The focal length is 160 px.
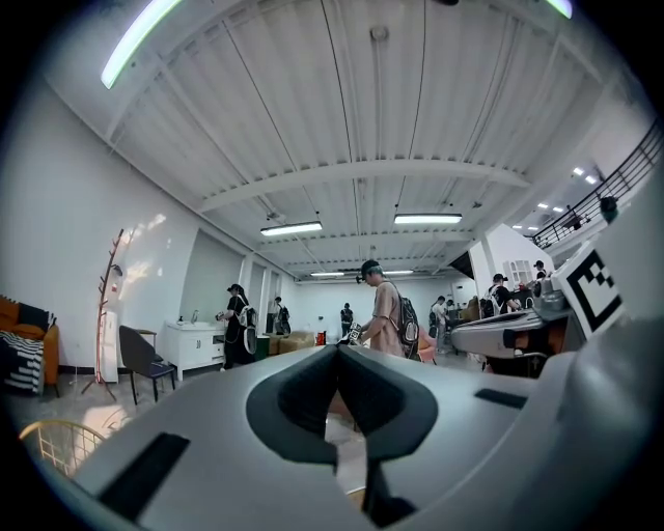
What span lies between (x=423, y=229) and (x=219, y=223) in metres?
4.356

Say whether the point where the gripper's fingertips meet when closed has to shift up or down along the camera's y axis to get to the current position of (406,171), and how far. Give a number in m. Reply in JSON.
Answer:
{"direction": "up", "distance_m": 1.193}

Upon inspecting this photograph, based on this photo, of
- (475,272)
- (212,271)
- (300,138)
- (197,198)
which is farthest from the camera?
(475,272)

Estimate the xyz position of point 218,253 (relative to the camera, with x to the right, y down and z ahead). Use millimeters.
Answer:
(-2500, -270, 2932)

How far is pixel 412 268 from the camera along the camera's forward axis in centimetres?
482.9

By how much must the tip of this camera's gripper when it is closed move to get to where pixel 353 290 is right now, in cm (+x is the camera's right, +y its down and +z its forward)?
(61.5, 76.2, 494.7)

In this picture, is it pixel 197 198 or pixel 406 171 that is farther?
pixel 197 198

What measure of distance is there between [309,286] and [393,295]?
14.152 ft

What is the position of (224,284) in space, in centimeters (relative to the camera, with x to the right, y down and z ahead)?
(-244.2, 41.7, 306.9)

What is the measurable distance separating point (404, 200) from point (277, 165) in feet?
6.581

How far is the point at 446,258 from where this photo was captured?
414.2 centimetres

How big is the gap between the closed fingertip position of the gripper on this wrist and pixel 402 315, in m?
1.304

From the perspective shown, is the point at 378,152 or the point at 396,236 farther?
the point at 396,236

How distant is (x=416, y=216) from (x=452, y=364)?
9.334 ft

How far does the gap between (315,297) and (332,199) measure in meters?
3.525

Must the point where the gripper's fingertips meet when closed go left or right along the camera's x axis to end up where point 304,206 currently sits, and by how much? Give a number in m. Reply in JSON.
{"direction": "left", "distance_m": 0.526}

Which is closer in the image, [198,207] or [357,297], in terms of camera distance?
[198,207]

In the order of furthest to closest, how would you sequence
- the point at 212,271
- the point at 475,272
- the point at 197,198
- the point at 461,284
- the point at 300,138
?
the point at 461,284, the point at 475,272, the point at 212,271, the point at 197,198, the point at 300,138

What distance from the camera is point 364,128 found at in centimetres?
131.2

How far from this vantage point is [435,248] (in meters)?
3.952

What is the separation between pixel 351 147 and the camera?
1.556 meters

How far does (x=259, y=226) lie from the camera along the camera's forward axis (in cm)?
318.2

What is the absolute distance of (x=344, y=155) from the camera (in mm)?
1659

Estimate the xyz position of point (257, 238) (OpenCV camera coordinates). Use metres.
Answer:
(-1.910, -0.703, 3.662)

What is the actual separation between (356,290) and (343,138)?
4271 millimetres

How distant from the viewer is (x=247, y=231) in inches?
131.97

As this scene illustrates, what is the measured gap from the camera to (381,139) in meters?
1.425
